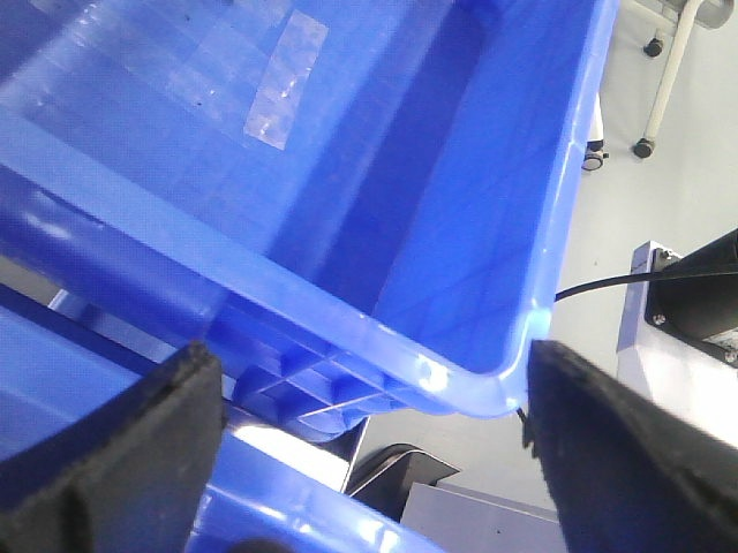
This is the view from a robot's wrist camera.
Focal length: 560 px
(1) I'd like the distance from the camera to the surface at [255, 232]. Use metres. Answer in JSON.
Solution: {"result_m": 0.370}
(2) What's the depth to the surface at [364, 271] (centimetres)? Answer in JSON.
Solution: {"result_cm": 39.2}
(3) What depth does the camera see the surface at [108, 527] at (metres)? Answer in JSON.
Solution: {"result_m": 0.071}
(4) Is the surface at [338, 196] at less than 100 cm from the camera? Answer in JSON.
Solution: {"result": true}
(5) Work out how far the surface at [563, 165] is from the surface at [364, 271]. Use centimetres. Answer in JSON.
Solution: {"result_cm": 16.7}
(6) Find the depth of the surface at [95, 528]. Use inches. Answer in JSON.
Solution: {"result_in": 2.6}
